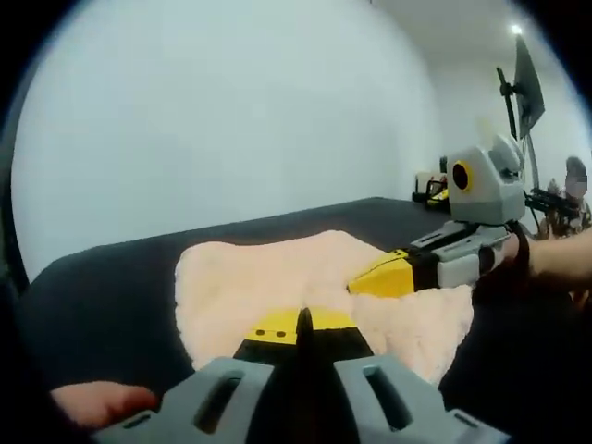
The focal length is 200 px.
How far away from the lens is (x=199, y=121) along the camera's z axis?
0.356m

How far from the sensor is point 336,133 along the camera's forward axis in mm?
616

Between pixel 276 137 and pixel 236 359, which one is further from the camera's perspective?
pixel 276 137

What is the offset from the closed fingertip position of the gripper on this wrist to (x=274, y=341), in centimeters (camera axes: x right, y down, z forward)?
(-0.9, 0.2, -4.9)

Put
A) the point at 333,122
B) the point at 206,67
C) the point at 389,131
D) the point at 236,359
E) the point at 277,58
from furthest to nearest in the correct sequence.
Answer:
the point at 389,131, the point at 333,122, the point at 277,58, the point at 206,67, the point at 236,359

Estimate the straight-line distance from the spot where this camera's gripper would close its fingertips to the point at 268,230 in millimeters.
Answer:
259

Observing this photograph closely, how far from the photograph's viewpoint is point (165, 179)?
1.112ft

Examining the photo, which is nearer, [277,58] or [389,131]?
[277,58]

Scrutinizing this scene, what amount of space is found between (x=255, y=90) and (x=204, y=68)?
0.152 m

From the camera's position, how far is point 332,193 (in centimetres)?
65.8

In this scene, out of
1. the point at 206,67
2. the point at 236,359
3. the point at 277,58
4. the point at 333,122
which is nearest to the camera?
the point at 236,359

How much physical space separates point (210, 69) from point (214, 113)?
126 mm

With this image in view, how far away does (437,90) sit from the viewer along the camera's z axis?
1175 mm

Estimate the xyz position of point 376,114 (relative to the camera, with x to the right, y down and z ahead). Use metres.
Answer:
(0.335, -0.487, 0.729)

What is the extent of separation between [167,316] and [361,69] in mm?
973

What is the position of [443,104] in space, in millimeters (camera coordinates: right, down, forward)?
(1330, -1113, 1196)

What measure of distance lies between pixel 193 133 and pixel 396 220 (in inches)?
19.73

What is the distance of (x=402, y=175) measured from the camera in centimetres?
96.3

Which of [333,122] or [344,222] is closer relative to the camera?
[344,222]

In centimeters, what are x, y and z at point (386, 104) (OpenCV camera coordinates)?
(41.9, -58.3, 76.8)

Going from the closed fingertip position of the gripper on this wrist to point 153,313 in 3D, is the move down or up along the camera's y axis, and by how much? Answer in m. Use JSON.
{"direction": "down", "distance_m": 0.027}

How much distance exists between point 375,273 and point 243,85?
1.655 feet

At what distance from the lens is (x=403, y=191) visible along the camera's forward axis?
3.283 ft

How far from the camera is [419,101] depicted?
3.383 feet

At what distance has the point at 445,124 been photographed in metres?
1.260

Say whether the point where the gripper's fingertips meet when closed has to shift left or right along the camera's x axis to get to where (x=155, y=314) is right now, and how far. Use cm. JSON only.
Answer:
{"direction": "left", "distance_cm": 12.2}

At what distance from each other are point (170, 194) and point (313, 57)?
606 millimetres
